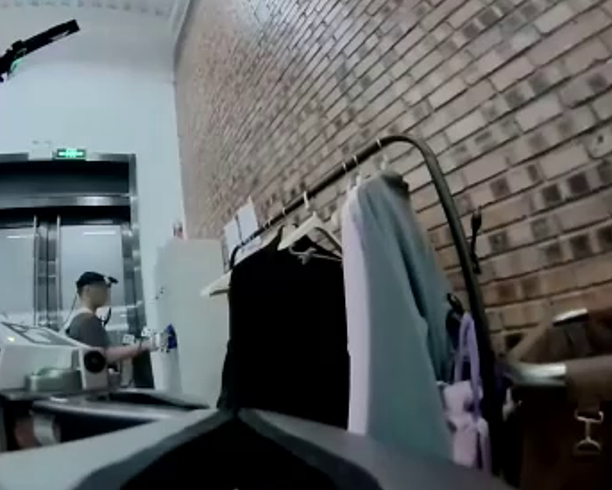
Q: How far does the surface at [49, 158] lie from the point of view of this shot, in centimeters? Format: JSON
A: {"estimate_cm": 199.1}
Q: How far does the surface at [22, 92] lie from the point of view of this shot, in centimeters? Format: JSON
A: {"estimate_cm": 194.8}
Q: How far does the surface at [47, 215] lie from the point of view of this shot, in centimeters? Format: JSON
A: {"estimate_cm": 197.0}
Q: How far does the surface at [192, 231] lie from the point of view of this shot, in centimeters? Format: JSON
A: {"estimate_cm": 253.2}
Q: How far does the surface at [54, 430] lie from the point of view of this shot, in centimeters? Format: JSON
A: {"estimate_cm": 8.7}
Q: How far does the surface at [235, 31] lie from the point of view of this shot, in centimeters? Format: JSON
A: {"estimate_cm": 175.7}
